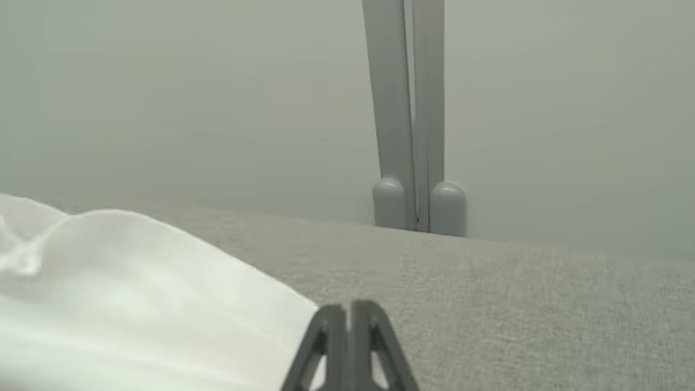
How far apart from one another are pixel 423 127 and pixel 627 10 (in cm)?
20.7

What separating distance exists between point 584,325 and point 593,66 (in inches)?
12.62

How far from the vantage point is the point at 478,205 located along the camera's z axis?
0.617m

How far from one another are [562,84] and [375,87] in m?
0.180

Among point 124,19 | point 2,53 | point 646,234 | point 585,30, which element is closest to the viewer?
point 585,30

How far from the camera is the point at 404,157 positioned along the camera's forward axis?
0.624 metres

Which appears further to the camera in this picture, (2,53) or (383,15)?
(2,53)

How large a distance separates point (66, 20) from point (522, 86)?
55.0cm

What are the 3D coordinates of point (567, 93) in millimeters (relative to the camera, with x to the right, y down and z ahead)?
(200, -90, 521)

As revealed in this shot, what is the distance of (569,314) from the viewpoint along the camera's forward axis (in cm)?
25.8

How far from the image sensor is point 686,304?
0.259 m

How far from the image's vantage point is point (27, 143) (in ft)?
2.851

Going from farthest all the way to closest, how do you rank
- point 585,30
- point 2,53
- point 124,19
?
1. point 2,53
2. point 124,19
3. point 585,30

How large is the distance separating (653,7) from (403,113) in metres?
0.234

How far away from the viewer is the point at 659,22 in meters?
0.466

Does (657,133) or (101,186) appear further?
(101,186)

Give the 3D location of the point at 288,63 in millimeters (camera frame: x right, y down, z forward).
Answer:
(-63, -139, 616)

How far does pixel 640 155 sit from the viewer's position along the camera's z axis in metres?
0.522

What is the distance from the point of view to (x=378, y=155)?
63.5cm

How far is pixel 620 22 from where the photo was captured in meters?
0.477

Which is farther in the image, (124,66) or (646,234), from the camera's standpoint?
(124,66)

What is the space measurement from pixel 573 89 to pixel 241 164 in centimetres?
39.6

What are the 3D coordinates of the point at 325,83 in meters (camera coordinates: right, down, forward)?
(-0.023, -0.117, 0.613)
